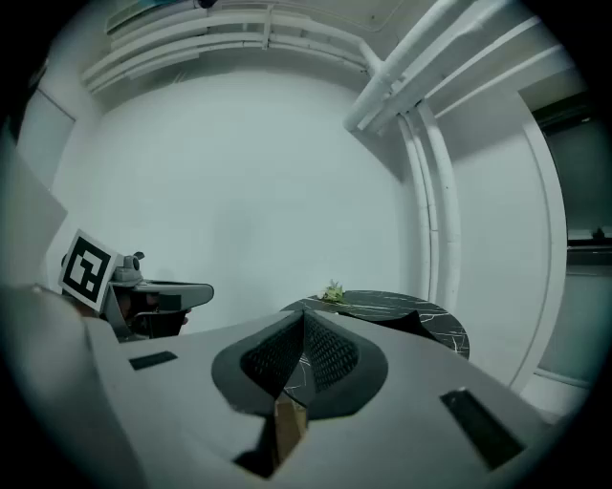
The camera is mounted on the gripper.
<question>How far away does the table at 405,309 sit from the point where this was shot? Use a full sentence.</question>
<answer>As far as I can tell, the table at 405,309 is 56.2 cm from the camera.</answer>
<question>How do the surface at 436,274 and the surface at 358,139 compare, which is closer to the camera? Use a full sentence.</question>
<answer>Looking at the surface at 436,274 and the surface at 358,139, what sits nearer the lens is the surface at 436,274.</answer>
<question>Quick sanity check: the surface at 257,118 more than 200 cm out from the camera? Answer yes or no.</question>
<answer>No</answer>
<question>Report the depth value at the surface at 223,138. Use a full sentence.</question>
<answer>The z-distance from the camera to the surface at 223,138 is 76.2 cm.</answer>
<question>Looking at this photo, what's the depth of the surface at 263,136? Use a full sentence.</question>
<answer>The distance from the camera to the surface at 263,136 is 83.0 cm.</answer>
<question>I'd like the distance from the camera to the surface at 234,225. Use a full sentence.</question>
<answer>In camera coordinates, the surface at 234,225 has a depth of 78.5 cm.</answer>
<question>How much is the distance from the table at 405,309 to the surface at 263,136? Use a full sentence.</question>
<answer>A string stretched from the table at 405,309 to the surface at 263,136 would measure 131.1 cm.</answer>
